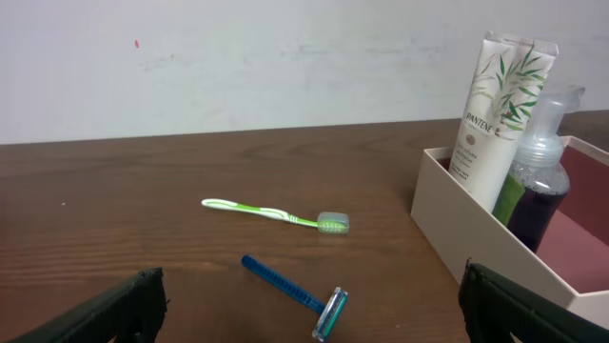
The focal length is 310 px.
If the gripper's shell got scuffed by the white Pantene tube, which side, left or right in the camera's view, would the scuff least likely be on?

left

If this image were split down the middle into two tiles, which tile would hold the white Pantene tube, left or right?

right

